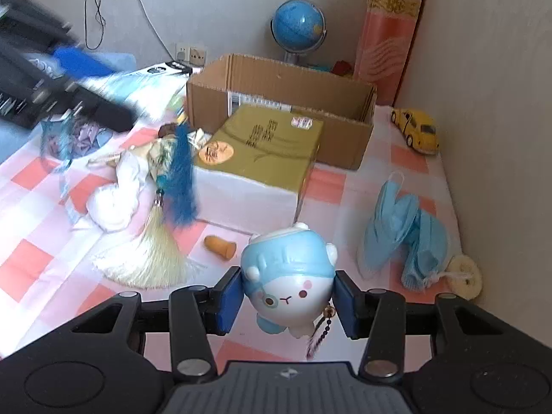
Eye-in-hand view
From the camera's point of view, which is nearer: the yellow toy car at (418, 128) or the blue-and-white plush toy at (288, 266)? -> The blue-and-white plush toy
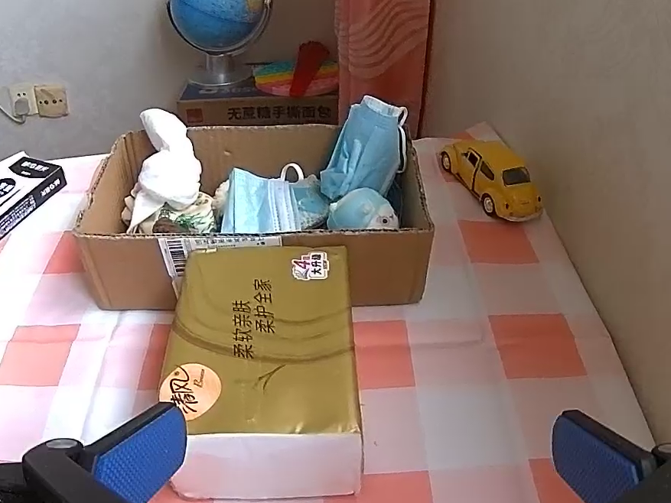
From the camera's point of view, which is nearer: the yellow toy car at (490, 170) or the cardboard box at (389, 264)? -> The cardboard box
